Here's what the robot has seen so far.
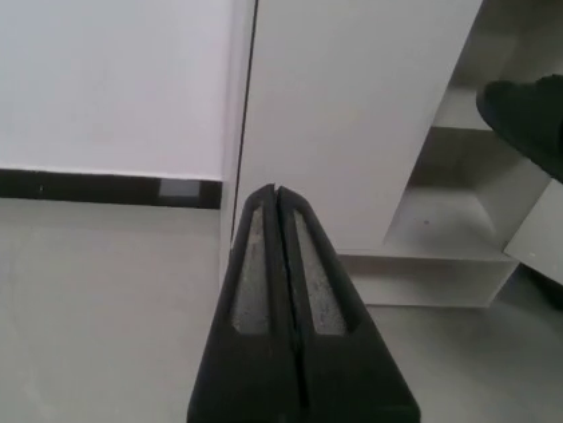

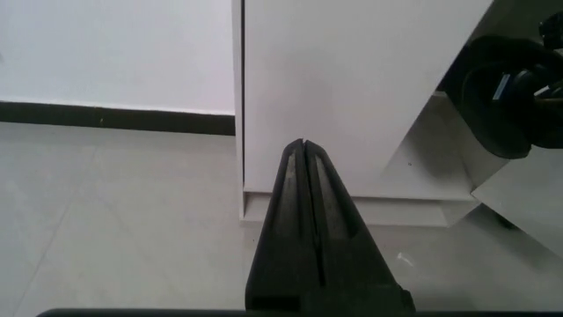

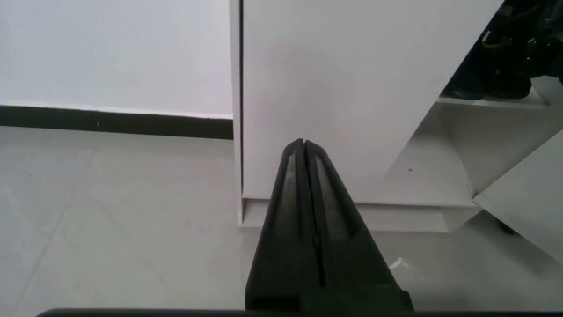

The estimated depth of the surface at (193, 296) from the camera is 580 mm.
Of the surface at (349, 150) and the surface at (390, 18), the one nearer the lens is the surface at (390, 18).
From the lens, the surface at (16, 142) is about 736 mm away.
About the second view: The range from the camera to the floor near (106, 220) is 651 mm.
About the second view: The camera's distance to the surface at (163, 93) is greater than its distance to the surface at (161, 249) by 97 mm.
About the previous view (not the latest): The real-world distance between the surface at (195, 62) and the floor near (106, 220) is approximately 422 mm.
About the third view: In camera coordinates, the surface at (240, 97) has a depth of 368 mm.
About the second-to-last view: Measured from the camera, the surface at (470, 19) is 308 mm away.
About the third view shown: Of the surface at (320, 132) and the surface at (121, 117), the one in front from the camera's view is the surface at (320, 132).
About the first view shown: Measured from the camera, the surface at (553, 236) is 760 mm away.
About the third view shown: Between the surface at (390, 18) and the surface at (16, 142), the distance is 922 mm.
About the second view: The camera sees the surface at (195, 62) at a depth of 661 mm.
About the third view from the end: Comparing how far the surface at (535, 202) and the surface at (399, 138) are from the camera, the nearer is the surface at (399, 138).
